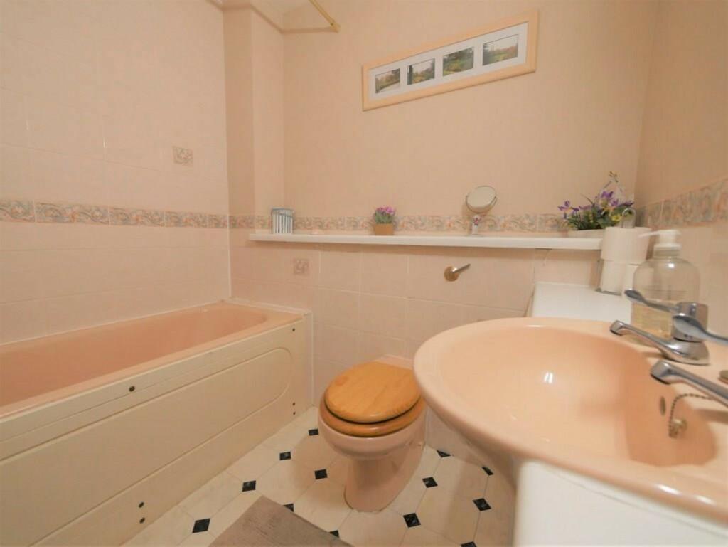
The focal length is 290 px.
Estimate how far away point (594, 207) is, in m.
1.014
